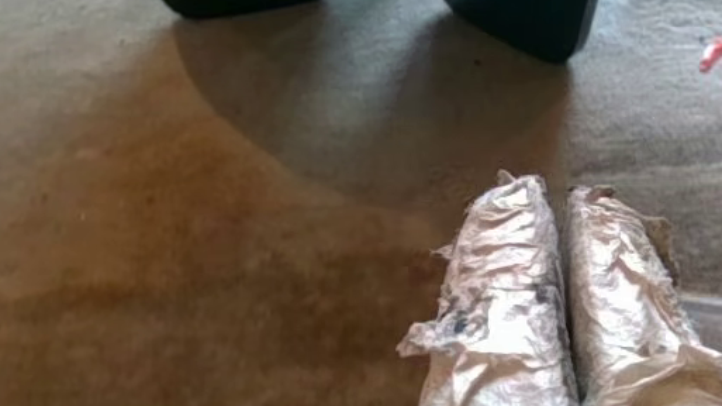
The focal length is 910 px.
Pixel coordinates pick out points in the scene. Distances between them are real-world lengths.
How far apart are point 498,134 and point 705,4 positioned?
1.247 feet

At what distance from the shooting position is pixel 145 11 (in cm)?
131.6

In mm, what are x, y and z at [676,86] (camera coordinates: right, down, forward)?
(387, -143, 1086)

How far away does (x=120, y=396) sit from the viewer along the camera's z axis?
874 millimetres

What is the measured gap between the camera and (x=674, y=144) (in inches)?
40.15

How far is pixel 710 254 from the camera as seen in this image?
0.902 meters

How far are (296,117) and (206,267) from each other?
24.3 centimetres

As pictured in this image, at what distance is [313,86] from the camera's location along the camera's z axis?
45.74 inches

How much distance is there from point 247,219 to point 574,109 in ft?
1.335

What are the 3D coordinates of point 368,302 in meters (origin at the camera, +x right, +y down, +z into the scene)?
(0.008, 0.101, 0.915)

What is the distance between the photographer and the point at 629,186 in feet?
3.165

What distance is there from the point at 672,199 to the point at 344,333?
0.386m

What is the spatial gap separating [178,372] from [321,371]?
0.138 metres

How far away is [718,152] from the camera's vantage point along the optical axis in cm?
100.1

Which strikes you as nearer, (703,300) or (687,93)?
(703,300)

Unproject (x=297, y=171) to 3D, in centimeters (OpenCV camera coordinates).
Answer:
(-7.0, -3.4, 105.8)

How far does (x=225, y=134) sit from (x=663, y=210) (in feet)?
1.710

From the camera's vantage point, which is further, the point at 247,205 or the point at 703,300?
the point at 247,205

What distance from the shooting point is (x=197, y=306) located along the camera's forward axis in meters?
0.939

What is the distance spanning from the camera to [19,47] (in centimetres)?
129.1

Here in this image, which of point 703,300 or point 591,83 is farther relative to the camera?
point 591,83
